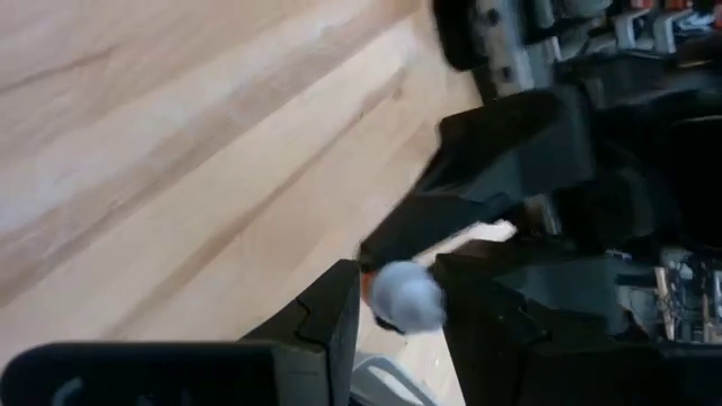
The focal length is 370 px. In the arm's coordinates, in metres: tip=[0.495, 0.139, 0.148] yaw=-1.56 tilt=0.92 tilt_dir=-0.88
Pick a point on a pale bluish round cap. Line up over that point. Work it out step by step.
Pale bluish round cap: at (407, 296)
Going straight down, the gripper lands at: (397, 266)
Offset right in the picture: about -0.011 m, ignoring height (the point only appears right of the landing spot because of the viewpoint)
Offset up in the picture: about -0.008 m
Picture right, in the arm's axes = (cos(yaw), sin(yaw)) = (cos(-1.56), sin(-1.56)) = (0.011, -1.000)
Picture up, in the arm's axes = (-sin(yaw), cos(yaw)) = (1.000, 0.011)
Move = offset right * picture right + offset up * picture up = -0.011 * (0.011, -1.000) + (-0.008) * (1.000, 0.011) = (-0.008, 0.011) m
Goal = tip + move = (0.495, 0.139) + (-0.008, 0.011) = (0.487, 0.150) m
Length of the move = sqrt((-0.008)^2 + 0.011^2) = 0.014 m
Lined up before moving (within 0.02 m)? 0.014 < 0.02, so yes
